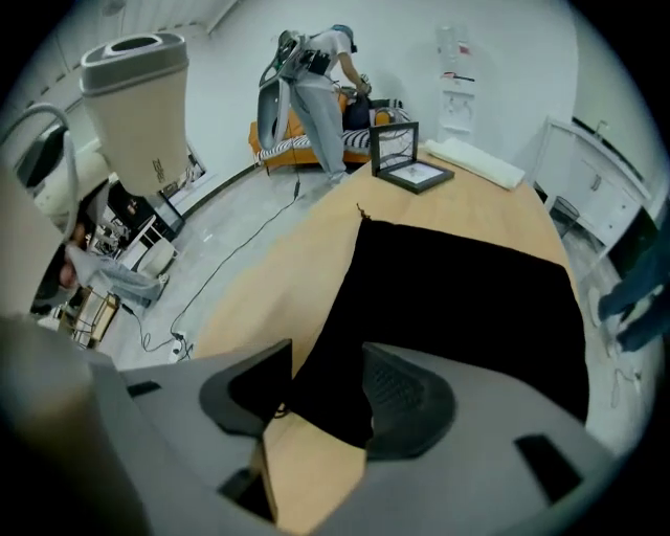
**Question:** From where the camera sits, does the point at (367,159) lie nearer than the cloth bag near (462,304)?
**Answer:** No

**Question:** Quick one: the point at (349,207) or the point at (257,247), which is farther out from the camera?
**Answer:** point at (257,247)

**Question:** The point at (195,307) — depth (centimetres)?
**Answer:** 85.4

